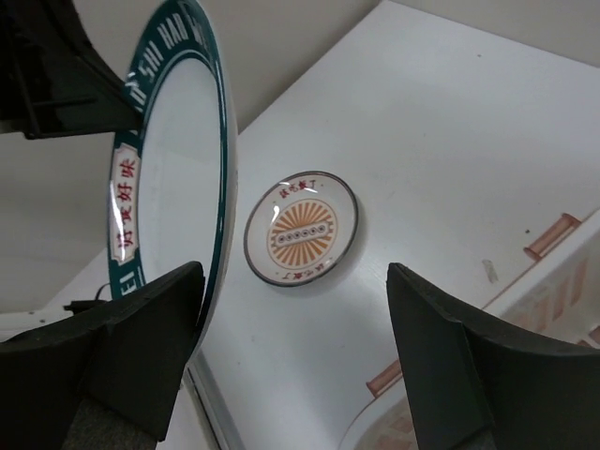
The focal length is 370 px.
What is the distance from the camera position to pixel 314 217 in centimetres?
58.6

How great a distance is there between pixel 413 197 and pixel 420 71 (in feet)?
0.82

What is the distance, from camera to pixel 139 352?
9.3cm

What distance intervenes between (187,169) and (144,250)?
76 millimetres

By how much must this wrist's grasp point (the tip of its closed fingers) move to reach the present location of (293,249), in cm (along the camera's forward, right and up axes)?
(42.7, -1.7, -2.4)

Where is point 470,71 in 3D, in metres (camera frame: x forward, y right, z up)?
(0.585, 0.260, 0.242)

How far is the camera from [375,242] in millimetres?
524

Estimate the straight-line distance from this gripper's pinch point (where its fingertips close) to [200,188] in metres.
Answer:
0.09

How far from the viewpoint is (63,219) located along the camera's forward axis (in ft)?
2.32

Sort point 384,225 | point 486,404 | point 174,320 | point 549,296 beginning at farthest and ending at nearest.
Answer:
point 384,225
point 549,296
point 174,320
point 486,404

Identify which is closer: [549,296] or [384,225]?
[549,296]

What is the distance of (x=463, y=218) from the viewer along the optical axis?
1.581ft

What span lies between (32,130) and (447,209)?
1.497ft

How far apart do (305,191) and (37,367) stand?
1.845ft

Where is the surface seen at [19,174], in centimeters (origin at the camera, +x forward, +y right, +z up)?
(62.0, -49.3, 8.1)

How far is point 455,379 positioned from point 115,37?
2.260 ft

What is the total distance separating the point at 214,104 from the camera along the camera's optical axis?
19.2cm

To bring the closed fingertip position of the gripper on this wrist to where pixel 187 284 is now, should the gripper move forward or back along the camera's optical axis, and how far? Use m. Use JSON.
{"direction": "back", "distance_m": 0.021}

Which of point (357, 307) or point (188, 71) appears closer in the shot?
point (188, 71)

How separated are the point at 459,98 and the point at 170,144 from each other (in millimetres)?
487

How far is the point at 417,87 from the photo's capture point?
619 millimetres

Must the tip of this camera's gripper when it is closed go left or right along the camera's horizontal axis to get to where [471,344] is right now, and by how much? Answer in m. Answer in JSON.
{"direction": "right", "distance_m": 0.038}

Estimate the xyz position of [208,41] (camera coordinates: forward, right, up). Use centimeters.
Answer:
(14.1, -3.8, 7.0)

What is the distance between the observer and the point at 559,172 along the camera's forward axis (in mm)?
454

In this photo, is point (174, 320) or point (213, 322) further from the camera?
point (213, 322)

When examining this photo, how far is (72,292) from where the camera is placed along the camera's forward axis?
2.546 ft

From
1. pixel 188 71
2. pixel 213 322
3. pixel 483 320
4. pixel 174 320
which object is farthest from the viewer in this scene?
pixel 213 322
